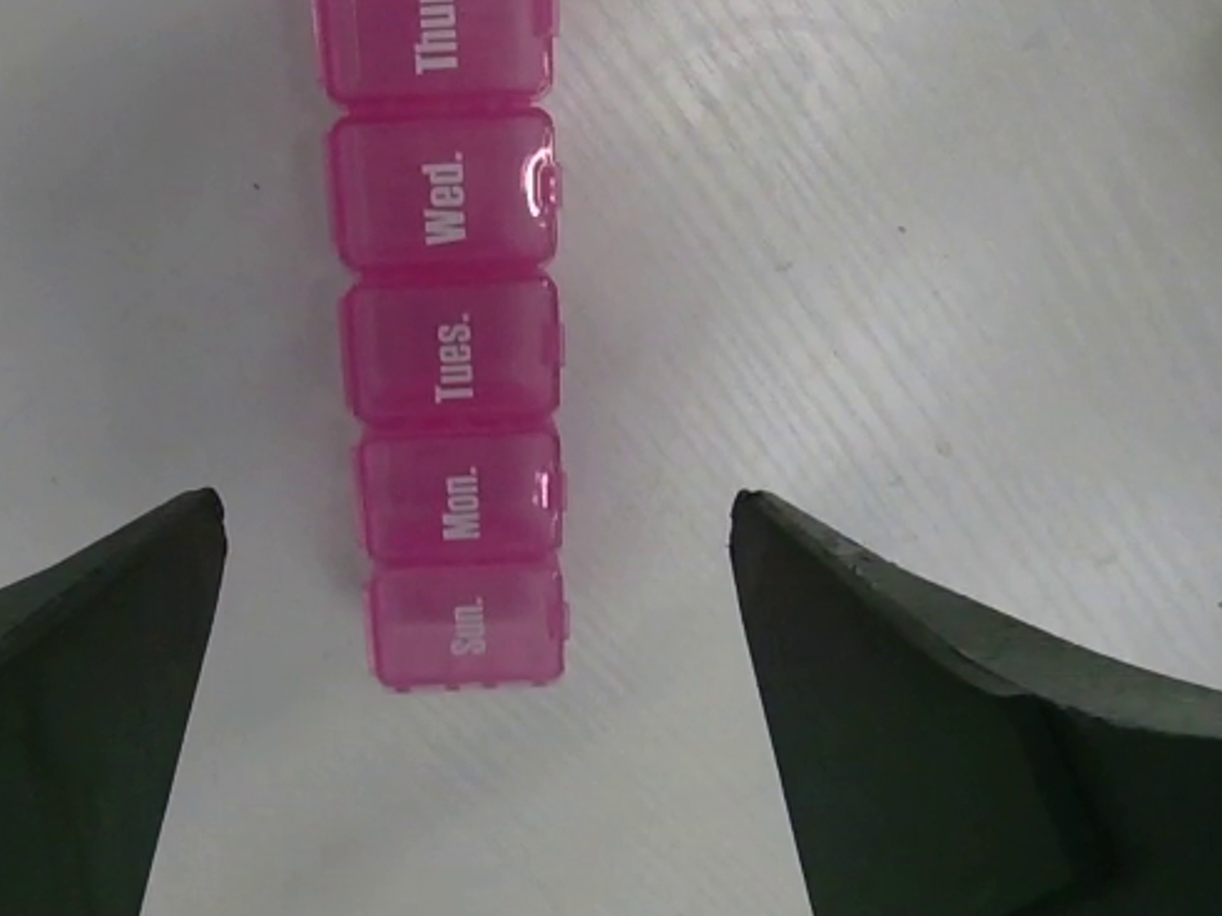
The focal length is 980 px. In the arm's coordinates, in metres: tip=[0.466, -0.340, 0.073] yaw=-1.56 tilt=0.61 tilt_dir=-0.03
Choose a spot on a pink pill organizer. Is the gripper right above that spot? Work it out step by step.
Pink pill organizer: at (449, 349)
Going straight down, the gripper lands at: (472, 442)
Offset right in the image ~ -0.005 m
Offset up in the image ~ 0.018 m
Image right, in the arm's axes = (cos(yaw), sin(yaw)) = (cos(-1.56), sin(-1.56)) = (0.011, -1.000)
Image up, in the arm's axes = (-sin(yaw), cos(yaw)) = (1.000, 0.011)
Move = offset right * image right + offset up * image up = -0.005 * (0.011, -1.000) + 0.018 * (1.000, 0.011) = (0.018, 0.005) m
Target = tip + move = (0.466, -0.340) + (0.018, 0.005) = (0.484, -0.335) m
Length of the move = sqrt(0.018**2 + 0.005**2) = 0.019 m
Lined up (within 0.02 m)? 0.019 < 0.02, so yes
